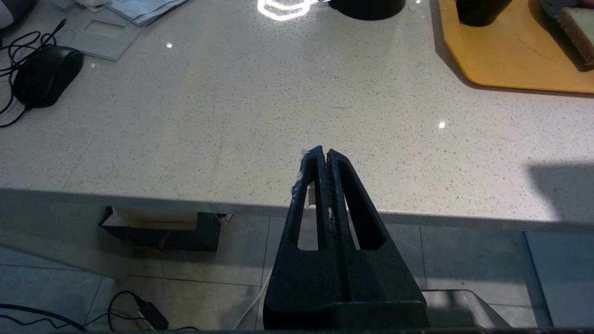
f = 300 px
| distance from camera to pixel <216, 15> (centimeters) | 53.4 |
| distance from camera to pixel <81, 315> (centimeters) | 113.1 |
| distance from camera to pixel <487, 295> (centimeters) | 106.5 |
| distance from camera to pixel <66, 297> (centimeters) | 116.7 |
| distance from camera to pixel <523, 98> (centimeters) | 41.5 |
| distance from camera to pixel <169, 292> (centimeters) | 115.7 |
